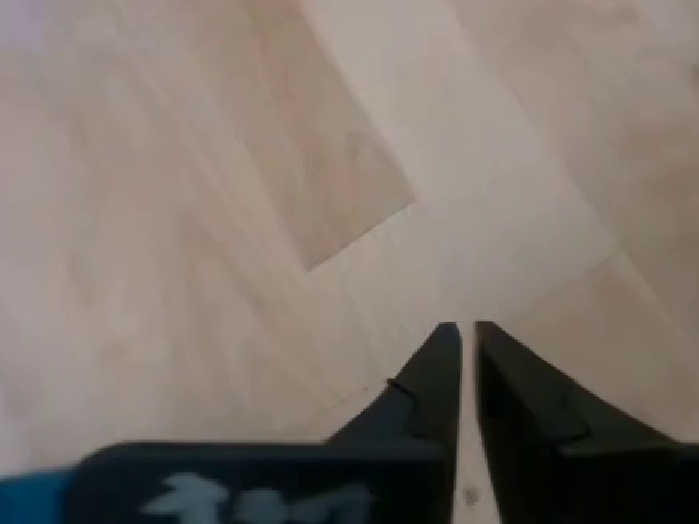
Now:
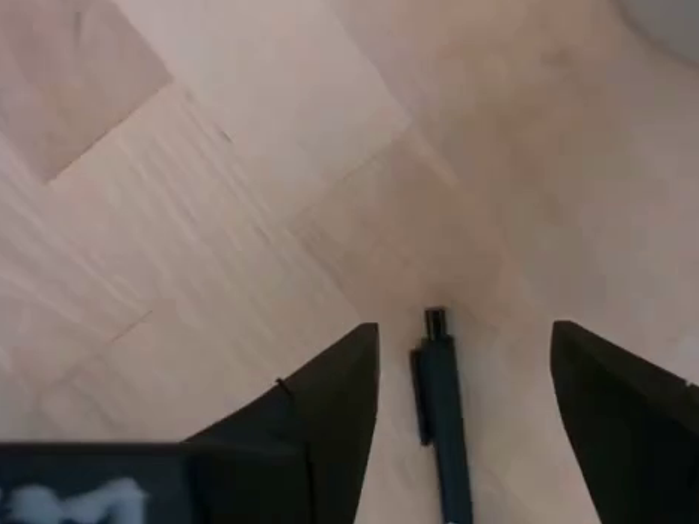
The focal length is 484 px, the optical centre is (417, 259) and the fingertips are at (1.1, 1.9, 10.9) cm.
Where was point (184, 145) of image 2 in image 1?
[417, 251]
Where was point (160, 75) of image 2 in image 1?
[406, 194]
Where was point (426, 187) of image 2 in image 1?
[627, 306]
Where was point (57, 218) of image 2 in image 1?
[310, 300]
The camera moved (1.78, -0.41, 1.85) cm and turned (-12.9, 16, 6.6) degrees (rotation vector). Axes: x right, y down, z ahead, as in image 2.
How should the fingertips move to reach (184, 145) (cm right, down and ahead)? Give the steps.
Same point in image 1: (417, 251)
Lens distortion: small
With the camera's turn undone = (417, 251) rotated by (12.9, -16, -6.6) degrees = (268, 145)
Parallax in x = 268 − 184 = 84 px
Pixels from centre = 268 − 417 = -149 px
Depth = (focal length × move right − pixels from centre × move ahead) / parallax = (484 × 1.78 − (-149) × 1.85) / 84 = (861.52 − (-275.65)) / 84 = 1137.17 / 84 = 13.5 cm
Right of the camera = (x − centre x) × depth / focal length = (184 − 417) × 13.5 / 484 = -6.5 cm
Down from the camera = (y − centre y) × depth / focal length = (145 − 259) × 13.5 / 484 = -3.2 cm
From the fingertips = (right, down, depth) − fingertips = (-6.5, -3.2, 13.5) − (1.1, 1.9, 10.9) = (-7.6, -5.1, 2.6) cm
Would closing now pinch that exact spot? no
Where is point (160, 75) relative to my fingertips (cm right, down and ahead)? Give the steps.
Same point in image 1: (406, 194)
Lens distortion: small
With the camera's turn undone = (406, 194) rotated by (12.9, -16, -6.6) degrees = (246, 81)
Parallax in x = 246 − 160 = 86 px
Pixels from centre = 246 − 417 = -171 px
Depth = (focal length × move right − pixels from centre × move ahead) / parallax = (484 × 1.78 − (-171) × 1.85) / 86 = (861.52 − (-316.35)) / 86 = 1177.87 / 86 = 13.7 cm
Right of the camera ≈ -7.4 cm
Down from the camera ≈ -5.3 cm
From the fingertips = (right, down, depth) − fingertips = (-7.4, -5.3, 13.7) − (1.1, 1.9, 10.9) = (-8.5, -7.2, 2.8) cm
Would closing now pinch that exact spot? no
